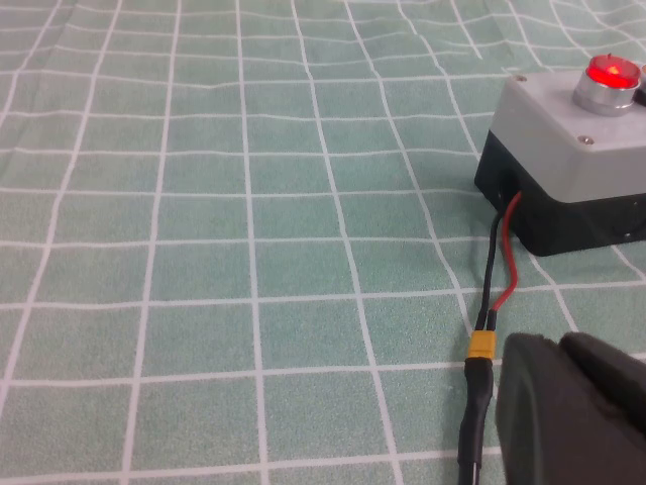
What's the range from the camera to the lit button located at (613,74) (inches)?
11.3 inches
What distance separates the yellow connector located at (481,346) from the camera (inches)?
10.2 inches
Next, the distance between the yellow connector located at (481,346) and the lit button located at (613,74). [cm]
14.3 centimeters
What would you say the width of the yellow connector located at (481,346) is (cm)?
1.0 centimeters
